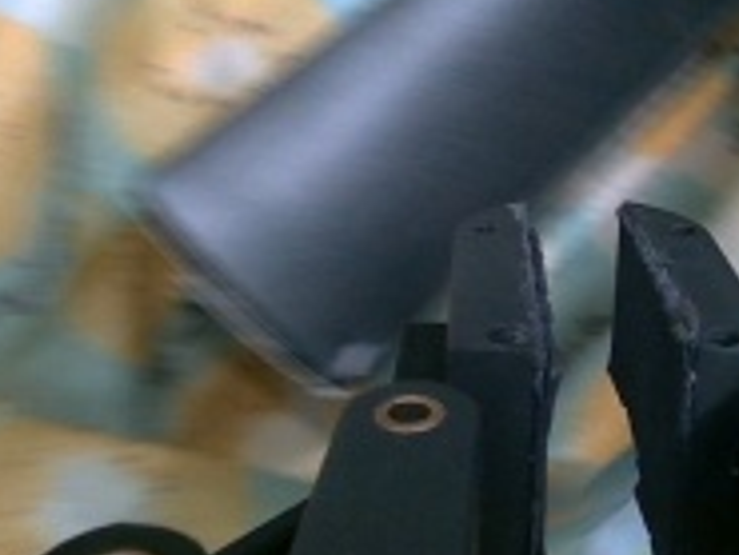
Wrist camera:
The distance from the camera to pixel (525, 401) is 0.078 m.
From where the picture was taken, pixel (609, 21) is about 0.153 m away.
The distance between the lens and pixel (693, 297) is 0.081 m.
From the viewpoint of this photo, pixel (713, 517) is 0.076 m away.
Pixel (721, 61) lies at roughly 0.210 m from the camera.
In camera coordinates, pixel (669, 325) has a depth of 0.079 m.
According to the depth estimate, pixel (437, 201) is 0.142 m from the camera.
